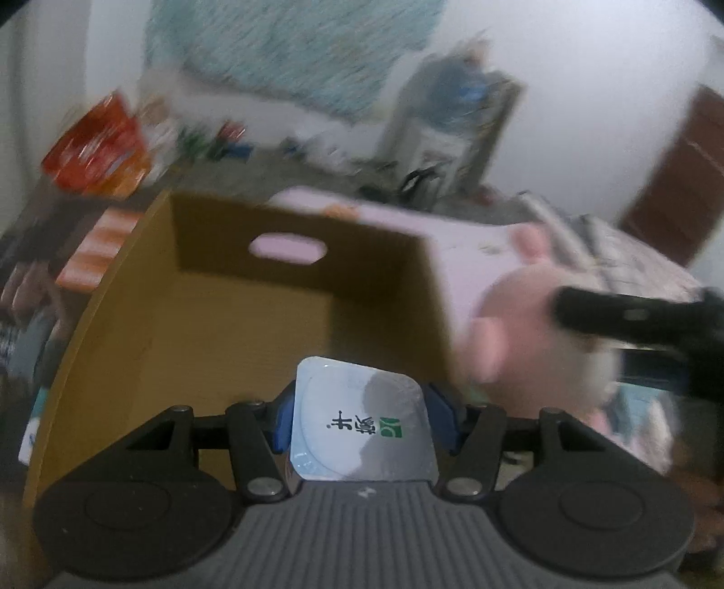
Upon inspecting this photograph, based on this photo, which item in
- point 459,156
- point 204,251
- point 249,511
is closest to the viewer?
point 249,511

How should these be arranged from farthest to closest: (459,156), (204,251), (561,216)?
(459,156), (561,216), (204,251)

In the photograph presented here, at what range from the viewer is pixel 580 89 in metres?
1.40

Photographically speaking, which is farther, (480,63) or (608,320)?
(480,63)

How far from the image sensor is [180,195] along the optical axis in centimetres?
30.1

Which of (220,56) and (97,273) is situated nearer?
(97,273)

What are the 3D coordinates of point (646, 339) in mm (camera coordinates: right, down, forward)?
(108, 10, 98)

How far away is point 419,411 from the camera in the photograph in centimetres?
12.5

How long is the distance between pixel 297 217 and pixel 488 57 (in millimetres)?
1674

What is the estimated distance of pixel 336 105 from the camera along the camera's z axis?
4.870ft

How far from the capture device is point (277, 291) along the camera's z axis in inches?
15.59

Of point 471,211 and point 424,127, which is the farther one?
point 471,211

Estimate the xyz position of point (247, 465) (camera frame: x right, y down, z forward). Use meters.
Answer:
(-0.026, 0.034, 0.067)

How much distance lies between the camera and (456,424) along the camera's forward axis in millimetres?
100

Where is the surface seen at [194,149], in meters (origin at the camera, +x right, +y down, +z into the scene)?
(-0.807, -0.776, 1.319)

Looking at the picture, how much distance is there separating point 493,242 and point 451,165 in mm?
1138

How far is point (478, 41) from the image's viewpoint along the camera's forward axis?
114.6 centimetres

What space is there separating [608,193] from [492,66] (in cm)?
147.0

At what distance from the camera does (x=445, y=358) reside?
259 mm

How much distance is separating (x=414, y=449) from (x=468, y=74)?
5.504 feet

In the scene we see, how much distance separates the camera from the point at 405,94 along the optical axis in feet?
4.88

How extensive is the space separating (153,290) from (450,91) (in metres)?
1.59

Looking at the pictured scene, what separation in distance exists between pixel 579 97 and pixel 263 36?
1.80 m
